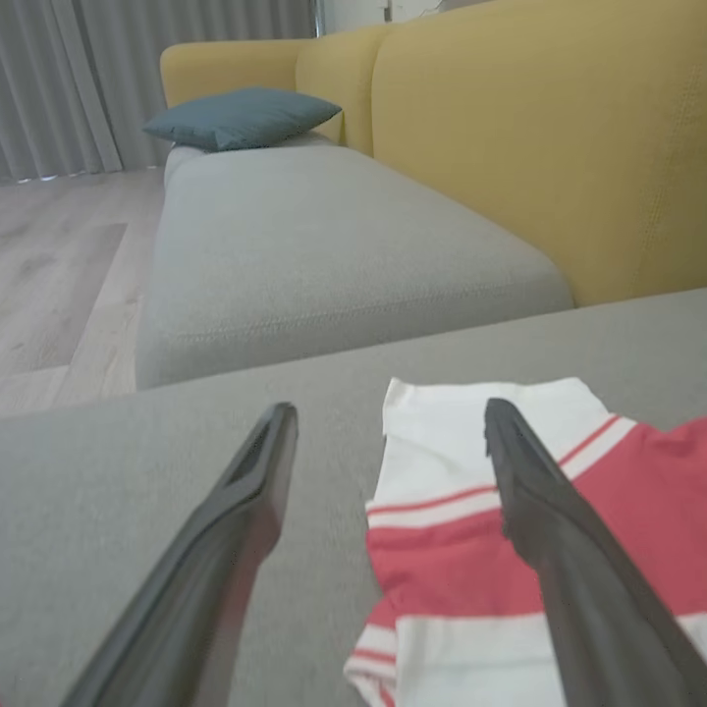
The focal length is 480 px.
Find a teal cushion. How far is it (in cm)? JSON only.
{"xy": [245, 119], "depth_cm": 141.2}
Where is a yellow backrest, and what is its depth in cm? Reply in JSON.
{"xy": [625, 124], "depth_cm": 55.6}
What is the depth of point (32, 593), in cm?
20.9
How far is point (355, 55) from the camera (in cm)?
146.7
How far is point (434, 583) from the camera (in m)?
0.20
